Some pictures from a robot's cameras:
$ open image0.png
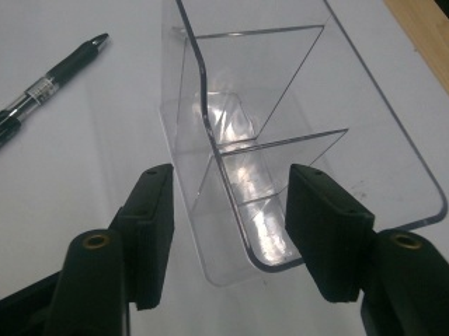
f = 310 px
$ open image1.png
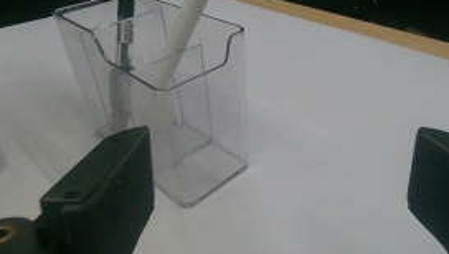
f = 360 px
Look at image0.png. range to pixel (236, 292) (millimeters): 172
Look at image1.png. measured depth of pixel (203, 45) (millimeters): 232
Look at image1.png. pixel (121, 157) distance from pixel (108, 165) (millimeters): 4
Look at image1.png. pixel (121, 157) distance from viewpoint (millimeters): 69
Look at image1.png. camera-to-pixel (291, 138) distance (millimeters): 281
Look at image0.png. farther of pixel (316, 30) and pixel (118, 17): pixel (118, 17)
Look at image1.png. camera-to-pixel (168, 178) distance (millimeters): 220
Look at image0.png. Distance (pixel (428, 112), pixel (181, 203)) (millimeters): 223
